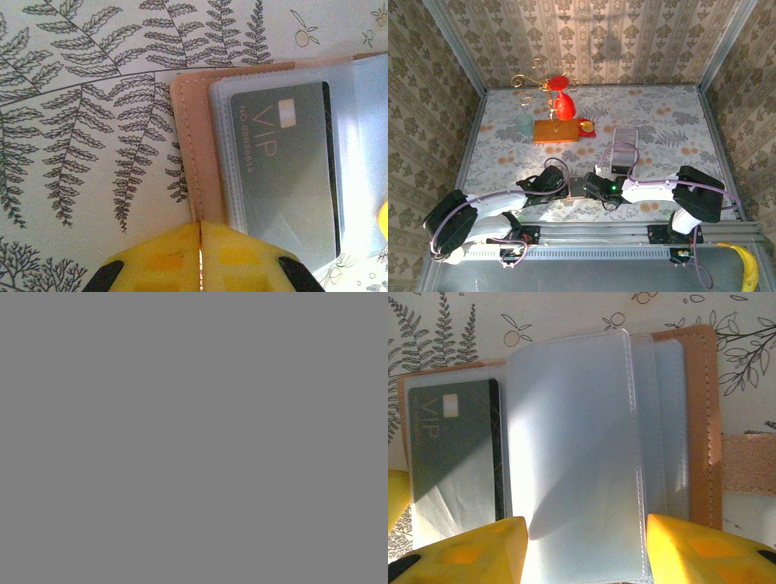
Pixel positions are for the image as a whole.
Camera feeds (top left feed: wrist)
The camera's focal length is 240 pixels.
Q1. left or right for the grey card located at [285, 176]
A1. right

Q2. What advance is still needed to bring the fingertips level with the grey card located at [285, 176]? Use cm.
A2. 1.2cm

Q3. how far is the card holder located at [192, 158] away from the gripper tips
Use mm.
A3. 31mm

